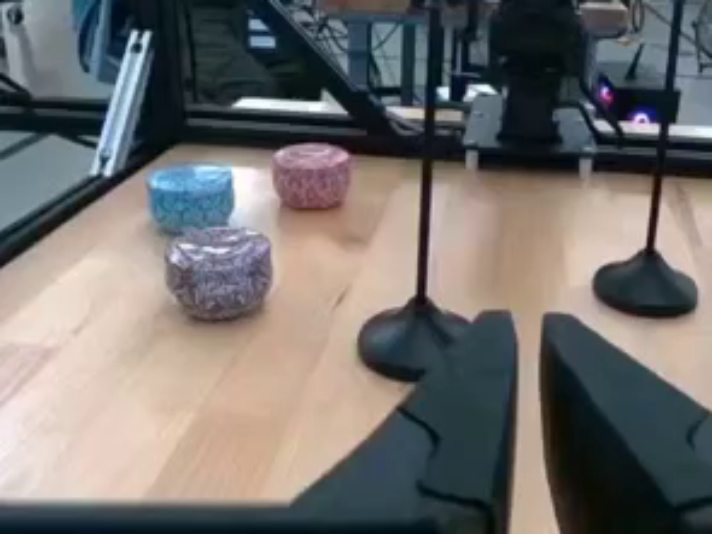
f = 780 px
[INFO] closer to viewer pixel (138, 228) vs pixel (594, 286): Pixel (594, 286)
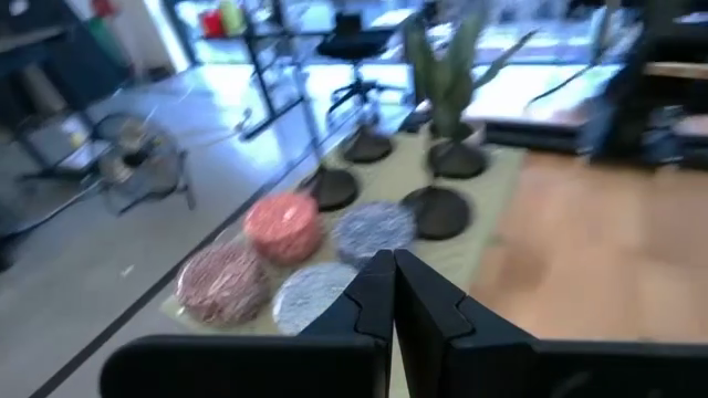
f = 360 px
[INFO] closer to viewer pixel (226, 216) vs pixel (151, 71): Pixel (226, 216)
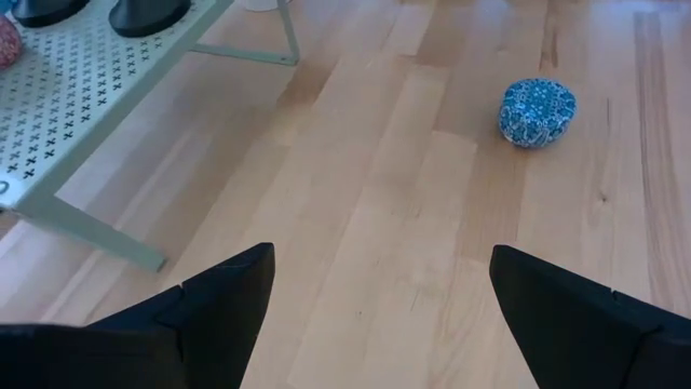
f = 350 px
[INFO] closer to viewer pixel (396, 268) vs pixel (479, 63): Pixel (396, 268)
